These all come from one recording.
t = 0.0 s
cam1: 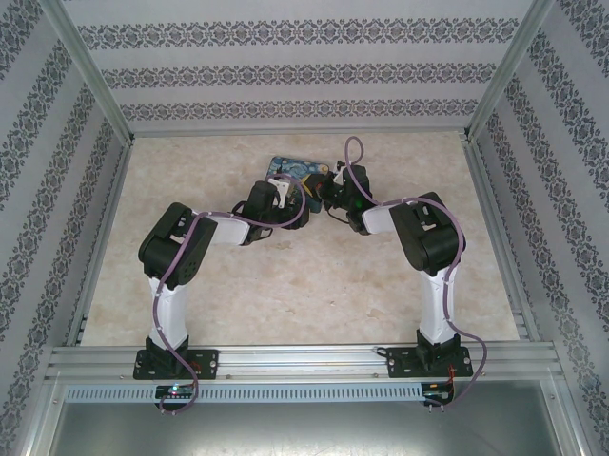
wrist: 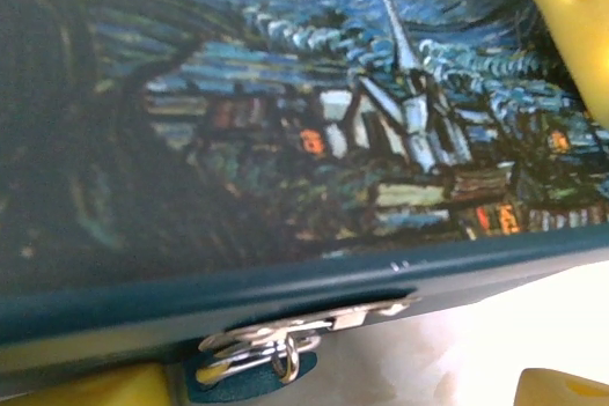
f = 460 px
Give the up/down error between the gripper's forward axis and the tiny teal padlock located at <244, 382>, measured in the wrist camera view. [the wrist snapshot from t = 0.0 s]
up: 0.005 m
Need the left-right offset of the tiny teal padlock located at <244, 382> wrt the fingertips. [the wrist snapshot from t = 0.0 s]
left: 0.019 m
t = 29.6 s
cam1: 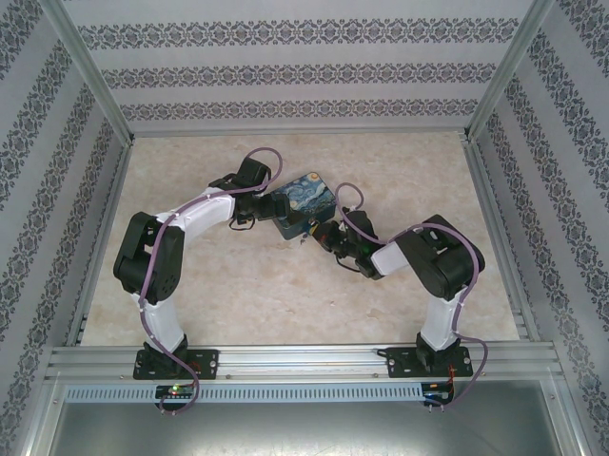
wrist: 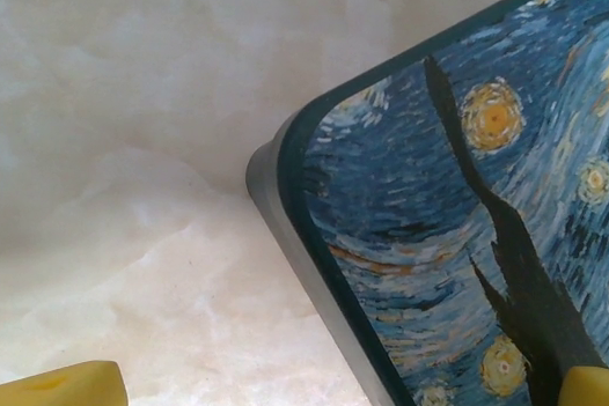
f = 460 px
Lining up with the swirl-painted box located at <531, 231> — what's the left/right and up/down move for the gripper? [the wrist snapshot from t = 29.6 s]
right: 0.035 m and up: 0.033 m
